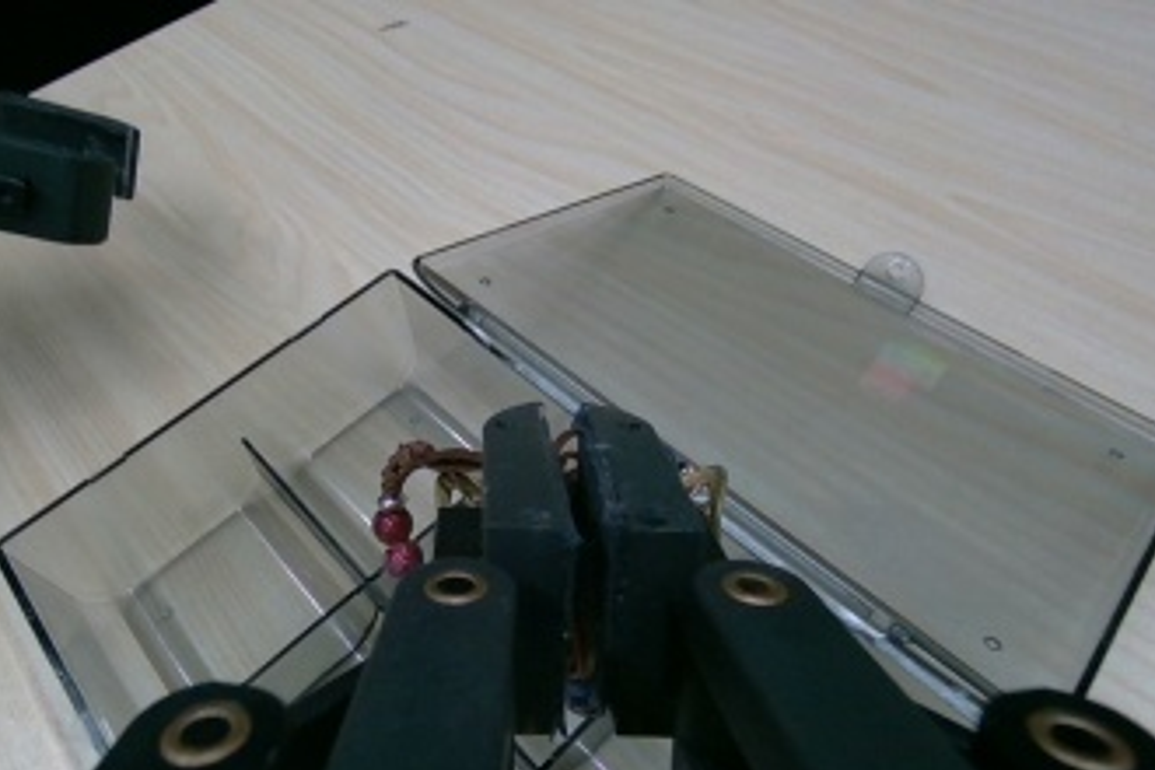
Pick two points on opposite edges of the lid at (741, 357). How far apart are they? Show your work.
Physical span ≈ 21.0 cm
Edge pixels: (531, 221), (1121, 604)
Span in pixels = sqrt((1121 - 531)^2 + (604 - 221)^2) = 703 px
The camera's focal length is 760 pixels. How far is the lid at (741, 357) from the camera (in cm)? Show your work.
Depth = focal length * physical span / span in pixels = 760 * 21.0 / 703 = 22.7 cm
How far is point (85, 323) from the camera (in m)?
0.286
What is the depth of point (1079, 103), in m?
0.292
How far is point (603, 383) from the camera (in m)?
0.241
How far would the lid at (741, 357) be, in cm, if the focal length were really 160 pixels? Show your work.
Depth = focal length * physical span / span in pixels = 160 * 21.0 / 703 = 4.8 cm
